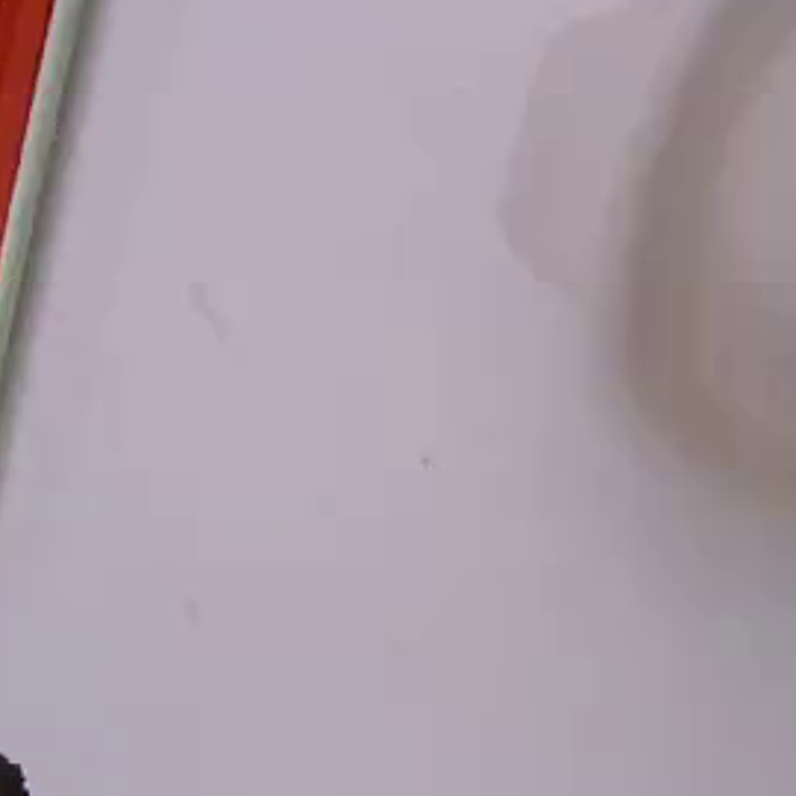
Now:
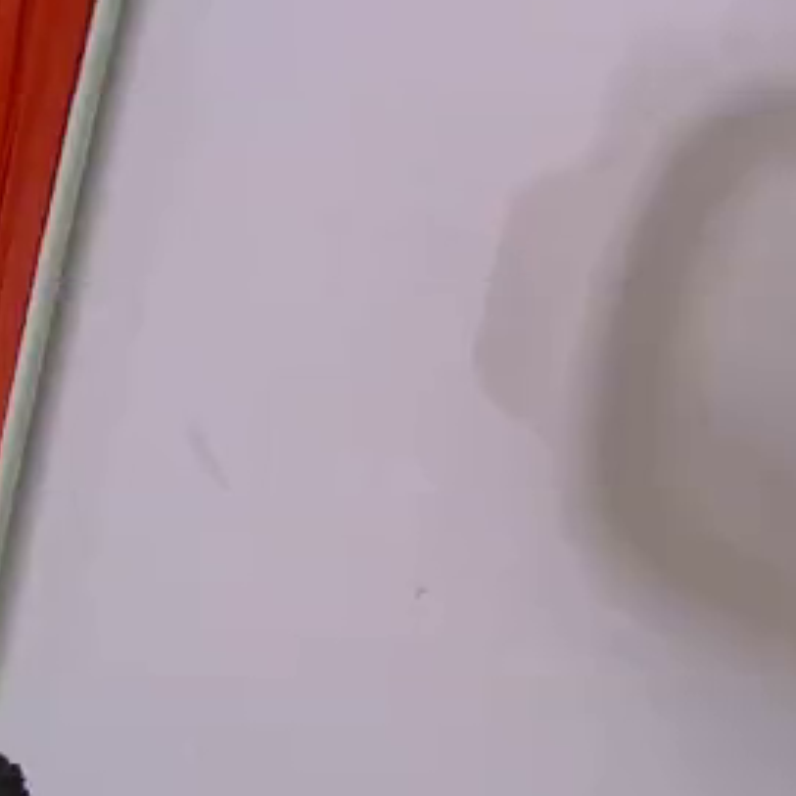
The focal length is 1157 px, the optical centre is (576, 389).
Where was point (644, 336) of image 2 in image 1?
[674, 201]
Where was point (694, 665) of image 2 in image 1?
[710, 543]
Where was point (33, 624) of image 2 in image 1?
[26, 479]
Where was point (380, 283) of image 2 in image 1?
[397, 135]
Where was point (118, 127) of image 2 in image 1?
out of view
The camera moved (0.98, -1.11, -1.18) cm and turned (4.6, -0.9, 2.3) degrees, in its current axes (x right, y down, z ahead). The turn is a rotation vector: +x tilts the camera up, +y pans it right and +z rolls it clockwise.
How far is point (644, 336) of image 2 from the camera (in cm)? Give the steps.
Match in image 1: (674, 201)
Lens distortion: small
Corrected for the turn = (674, 201) rotated by (-4.6, 0.9, -2.3) degrees = (686, 291)
Parallax in y = 291 - 336 = -45 px
Pixels from centre = 291 - 389 = -98 px
Depth = (focal length * move down - pixels from centre * move ahead) / parallax = (1157 * (-1.11) - (-98) * (-1.18)) / (-45) = (-1284.27 - 115.64) / (-45) = -1399.91 / (-45) = 31.1 cm
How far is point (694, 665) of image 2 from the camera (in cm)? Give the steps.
Match in image 1: (710, 543)
Lens distortion: small
Corrected for the turn = (710, 543) rotated by (-4.6, 0.9, -2.3) degrees = (739, 633)
Parallax in x = 739 - 694 = 45 px
Pixels from centre = 739 - 576 = 163 px
Depth = (focal length * move right - pixels from centre * move ahead) / parallax = (1157 * 0.98 - 163 * (-1.18)) / 45 = (1133.86 - (-192.34)) / 45 = 1326.2 / 45 = 29.5 cm
